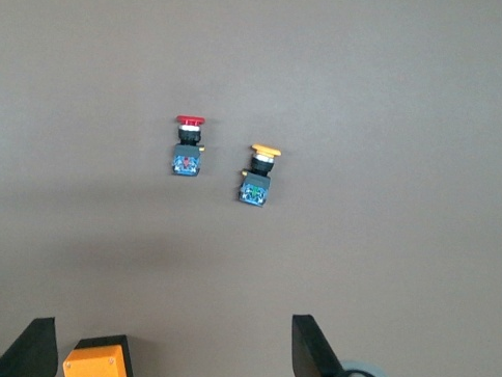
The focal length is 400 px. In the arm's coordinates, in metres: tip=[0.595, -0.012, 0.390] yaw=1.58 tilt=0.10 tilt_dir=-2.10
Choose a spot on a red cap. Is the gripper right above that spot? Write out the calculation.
Red cap: at (185, 118)
Where the gripper would land: (214, 201)
Error right in the image ≈ -0.036 m
Error up in the image ≈ 0.112 m
Image right, in the arm's axes = (cos(yaw), sin(yaw)) = (cos(1.58), sin(1.58)) = (-0.009, 1.000)
Image up, in the arm's axes = (-sin(yaw), cos(yaw)) = (-1.000, -0.009)
Move = error right · image right + error up · image up = -0.036 · (-0.009, 1.000) + 0.112 · (-1.000, -0.009) = (-0.112, -0.037) m
Target = tip + move = (0.595, -0.012) + (-0.112, -0.037) = (0.483, -0.049) m
Length of the move = √((-0.112)² + (-0.037)²) = 0.118 m
Lined up (within 0.02 m)? 0.118 ≥ 0.02, so no
